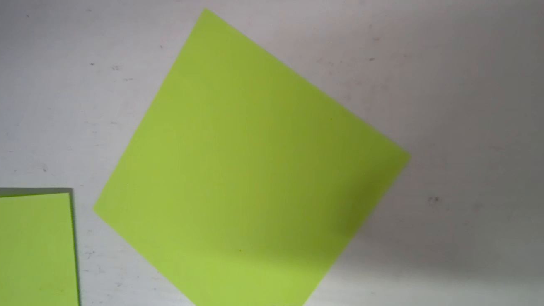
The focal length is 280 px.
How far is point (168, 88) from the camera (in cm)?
14.1
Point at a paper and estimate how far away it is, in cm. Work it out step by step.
Position in the image: (250, 179)
Edge pixels: (168, 278), (308, 83)
Size in the image = √((308 − 168)² + (278 − 83)²) = 240 px
Real size ≈ 11.5 cm
Distance = focal length × real size ÷ size in the image = 280 × 11.5 ÷ 240 = 13.4 cm
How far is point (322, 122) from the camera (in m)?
0.127
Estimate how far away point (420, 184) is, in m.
0.120
